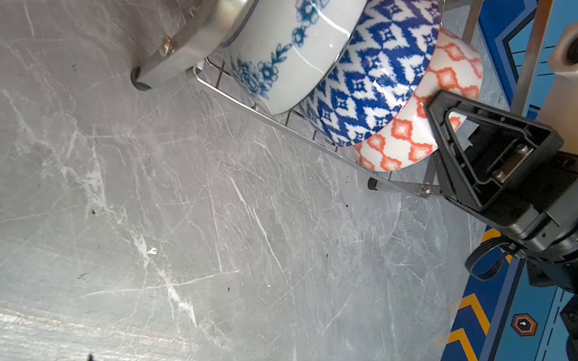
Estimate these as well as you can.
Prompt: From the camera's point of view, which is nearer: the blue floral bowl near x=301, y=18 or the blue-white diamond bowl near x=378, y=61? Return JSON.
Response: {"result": "blue floral bowl"}

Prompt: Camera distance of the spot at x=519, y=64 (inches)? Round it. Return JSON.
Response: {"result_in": 26}

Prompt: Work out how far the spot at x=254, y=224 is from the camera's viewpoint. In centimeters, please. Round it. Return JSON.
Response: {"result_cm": 32}

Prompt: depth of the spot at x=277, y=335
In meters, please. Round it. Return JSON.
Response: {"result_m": 0.36}

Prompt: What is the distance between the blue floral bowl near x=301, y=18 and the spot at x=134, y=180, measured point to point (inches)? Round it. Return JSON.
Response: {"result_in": 7}

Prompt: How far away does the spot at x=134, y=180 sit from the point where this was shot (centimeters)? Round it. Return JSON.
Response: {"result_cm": 24}

